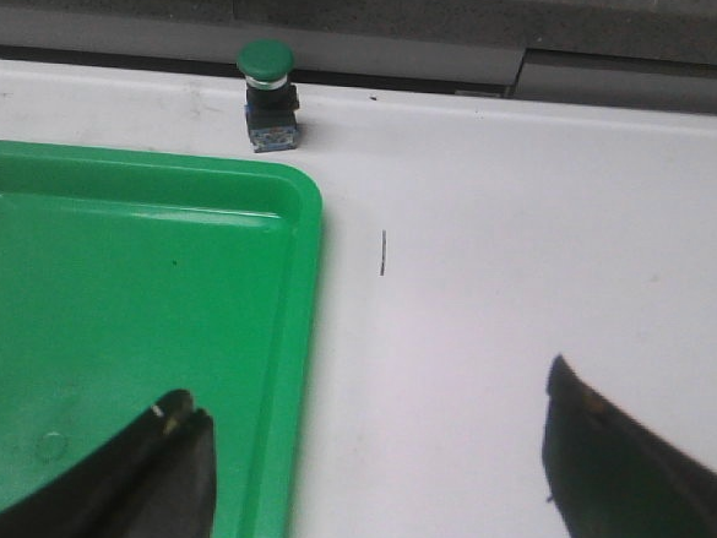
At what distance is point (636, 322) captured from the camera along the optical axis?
0.398 meters

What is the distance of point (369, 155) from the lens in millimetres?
469

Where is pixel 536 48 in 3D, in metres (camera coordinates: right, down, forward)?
(0.140, -0.174, 0.477)

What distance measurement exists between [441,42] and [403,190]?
12.1 centimetres

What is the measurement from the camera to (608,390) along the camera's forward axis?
37.0cm

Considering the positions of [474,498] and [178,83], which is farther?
[178,83]

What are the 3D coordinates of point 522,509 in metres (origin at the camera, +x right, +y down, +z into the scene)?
(0.089, 0.129, 0.328)

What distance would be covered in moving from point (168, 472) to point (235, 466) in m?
0.249

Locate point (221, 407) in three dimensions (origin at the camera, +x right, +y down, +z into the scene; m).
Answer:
(-0.079, 0.079, 0.348)

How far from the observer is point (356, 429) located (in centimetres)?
34.6

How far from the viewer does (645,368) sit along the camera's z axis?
1.246 feet

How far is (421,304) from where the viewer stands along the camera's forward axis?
396 millimetres

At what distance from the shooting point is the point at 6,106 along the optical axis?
473mm

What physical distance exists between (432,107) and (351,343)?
231mm

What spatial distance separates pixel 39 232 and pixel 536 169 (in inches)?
14.22

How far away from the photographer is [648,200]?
0.459m

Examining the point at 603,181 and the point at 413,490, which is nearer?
the point at 413,490

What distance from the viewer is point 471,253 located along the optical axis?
1.384ft

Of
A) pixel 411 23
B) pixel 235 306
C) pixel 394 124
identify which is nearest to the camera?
pixel 235 306

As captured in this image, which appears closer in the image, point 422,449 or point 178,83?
point 422,449

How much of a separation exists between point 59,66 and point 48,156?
0.457 ft

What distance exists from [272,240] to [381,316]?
0.093m

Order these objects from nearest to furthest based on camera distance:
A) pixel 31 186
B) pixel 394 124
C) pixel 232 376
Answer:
pixel 232 376
pixel 31 186
pixel 394 124
